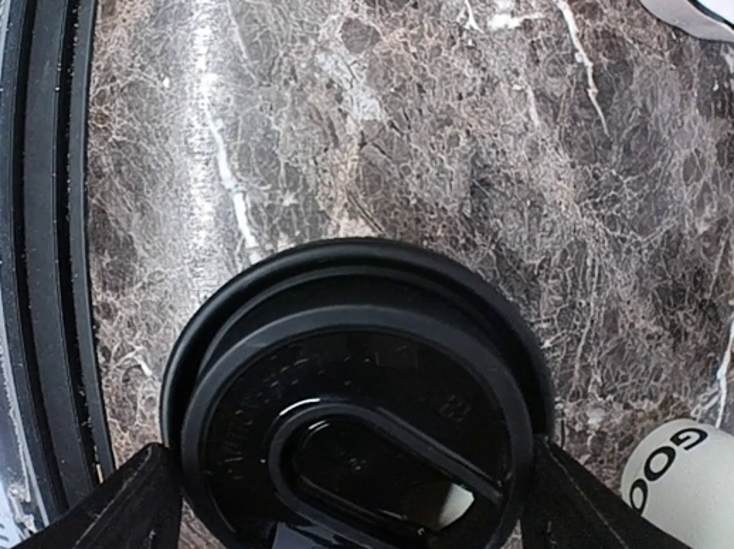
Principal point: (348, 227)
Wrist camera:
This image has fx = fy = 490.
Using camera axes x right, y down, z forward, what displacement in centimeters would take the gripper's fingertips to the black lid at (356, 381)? (0.1, -2.4, -0.9)
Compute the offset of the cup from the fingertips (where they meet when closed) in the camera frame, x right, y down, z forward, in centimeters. (15.1, 5.6, 3.9)
